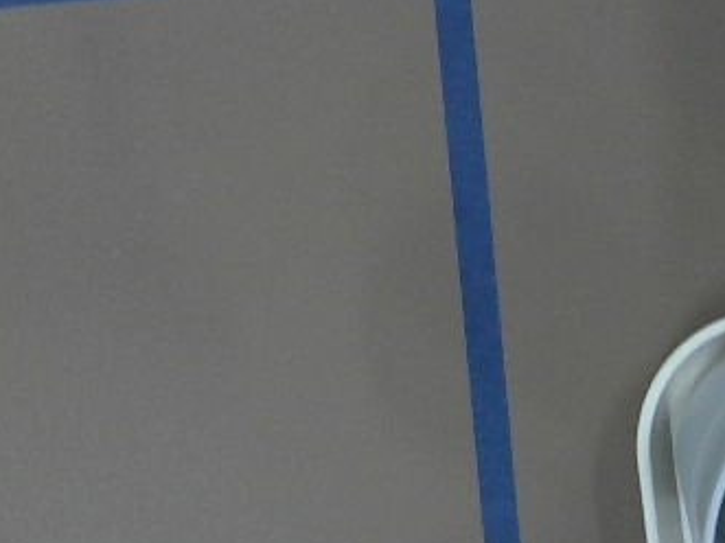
(1) Quick one: depth of pixel (158, 200)?
Solution: 27.9 centimetres
(2) Q: distance between pixel (158, 200) and pixel (141, 349)?
Solution: 4.0 centimetres
(3) Tell me how far into the scene pixel (141, 349) sits, measured from the camera.
Solution: 28.2 centimetres
(4) please estimate depth for pixel (130, 9)
Solution: 27.6 centimetres
(5) How far is it from pixel (204, 283) over to pixel (95, 397)?
Solution: 4.3 centimetres
(6) In this picture, how far from the camera is pixel (204, 283)?
Solution: 27.9 centimetres
(7) What depth would a depth sensor at the camera report for pixel (493, 375)?
Solution: 27.3 centimetres
(8) What's the camera's distance to pixel (95, 397)?
Solution: 28.4 centimetres
